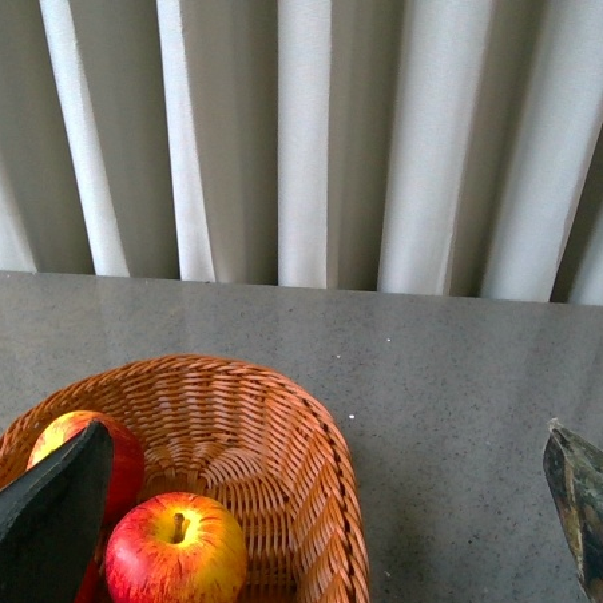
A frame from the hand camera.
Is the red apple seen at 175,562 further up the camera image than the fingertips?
Nope.

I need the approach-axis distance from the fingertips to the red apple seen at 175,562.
The red apple seen at 175,562 is 0.088 metres ahead.

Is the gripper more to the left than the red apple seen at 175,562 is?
nope

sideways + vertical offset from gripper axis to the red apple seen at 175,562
Go 0.056 metres left and 0.156 metres down.

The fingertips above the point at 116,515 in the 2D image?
Yep.

